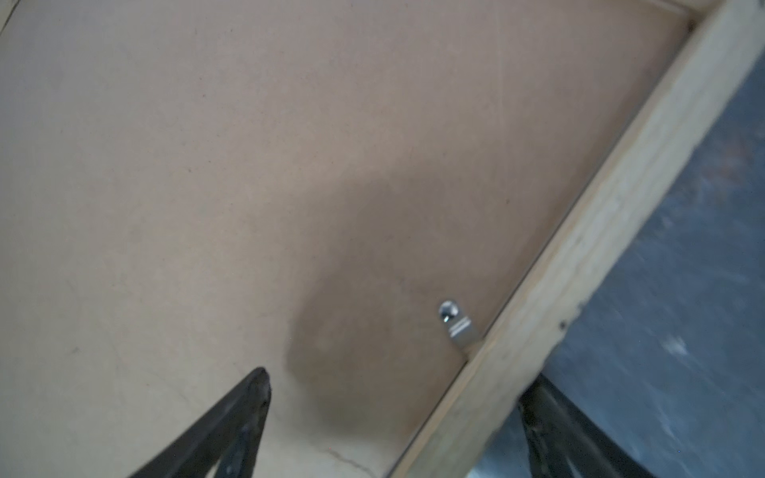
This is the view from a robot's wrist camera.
Input: In the direction the gripper is pointing, how far off is the wooden strip at pixel (x=646, y=160)? In cm, please.
Output: about 2.0 cm
Input: How far must I translate sideways so my jaws align with the wooden strip at pixel (x=646, y=160)? In cm, please.
Output: 7.9 cm right
